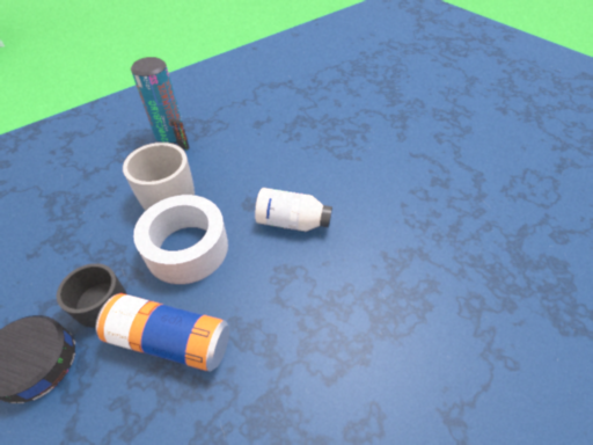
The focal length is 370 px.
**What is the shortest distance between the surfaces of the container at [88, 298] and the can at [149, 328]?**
Around 0.005 m

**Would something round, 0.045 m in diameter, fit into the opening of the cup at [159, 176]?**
Yes

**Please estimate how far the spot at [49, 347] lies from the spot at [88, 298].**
Around 0.078 m

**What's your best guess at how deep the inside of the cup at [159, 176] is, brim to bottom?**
Around 0.068 m

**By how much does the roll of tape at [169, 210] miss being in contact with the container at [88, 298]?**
Around 0.036 m

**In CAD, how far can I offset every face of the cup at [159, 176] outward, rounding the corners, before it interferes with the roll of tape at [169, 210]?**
Around 0.007 m

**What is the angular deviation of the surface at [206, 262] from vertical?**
Around 0°

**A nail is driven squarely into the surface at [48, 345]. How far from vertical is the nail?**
Around 0°

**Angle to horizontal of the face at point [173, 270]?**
Around 90°

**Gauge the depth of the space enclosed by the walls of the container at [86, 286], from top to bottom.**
Around 0.038 m

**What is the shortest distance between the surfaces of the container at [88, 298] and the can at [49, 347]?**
Around 0.012 m

